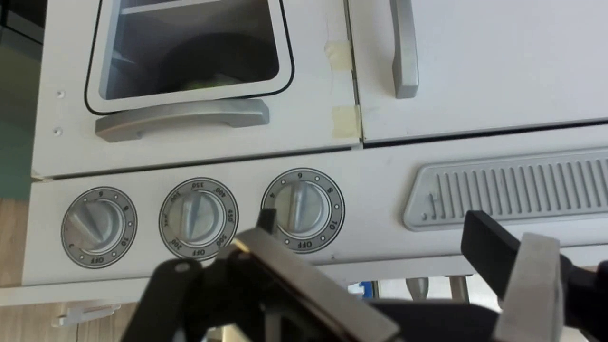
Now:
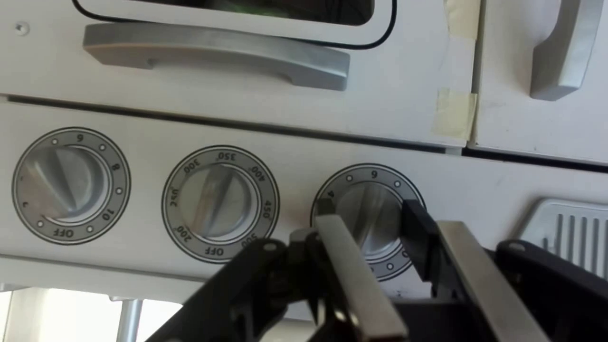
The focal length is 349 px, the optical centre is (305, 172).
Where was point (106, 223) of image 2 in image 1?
[124, 247]
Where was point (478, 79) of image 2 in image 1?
[358, 95]
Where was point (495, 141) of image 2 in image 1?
[378, 133]
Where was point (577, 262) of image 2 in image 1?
[457, 205]
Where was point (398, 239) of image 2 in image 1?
[325, 217]
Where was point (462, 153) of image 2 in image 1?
[363, 147]
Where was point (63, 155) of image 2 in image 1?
[91, 207]
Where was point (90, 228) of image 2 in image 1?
[114, 253]
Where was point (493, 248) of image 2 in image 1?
[394, 208]
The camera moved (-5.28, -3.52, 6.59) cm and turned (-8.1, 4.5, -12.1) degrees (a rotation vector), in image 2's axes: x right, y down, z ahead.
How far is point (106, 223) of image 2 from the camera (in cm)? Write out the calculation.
Match in image 1: (124, 247)
Lens distortion: small
Corrected for the turn = (124, 247) rotated by (8.1, -4.5, 12.1) degrees = (83, 156)
Parallax in y = 156 - 223 = -67 px
Pixels from centre = 156 - 172 = -16 px
Depth = (focal length × move down - pixels from centre × move ahead) / parallax = (349 × (-3.52) - (-16) × 6.59) / (-67) = (-1228.48 - (-105.44)) / (-67) = -1123.04 / (-67) = 16.8 cm
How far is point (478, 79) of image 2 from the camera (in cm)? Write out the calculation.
Match in image 1: (358, 95)
Lens distortion: small
Corrected for the turn = (358, 95) rotated by (8.1, -4.5, 12.1) degrees = (353, 53)
Parallax in x = 353 - 478 = -125 px
Pixels from centre = 353 - 305 = 48 px
Depth = (focal length × move right - pixels from centre × move ahead) / parallax = (349 × (-5.28) - 48 × 6.59) / (-125) = (-1842.72 - 316.32) / (-125) = -2159.04 / (-125) = 17.3 cm
